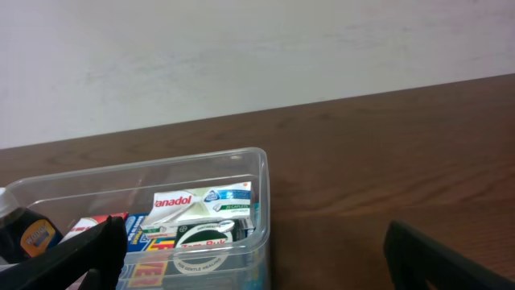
The approach depth from the fingertips to the container at <70, 196> is about 8.1 inches.
Projected onto the approach axis, the distance from the fingertips to the dark bottle at <30, 234> comes to 6.5 inches.
To be in line with the dark bottle at <30, 234>, the fingertips should slide 10.7 inches left.
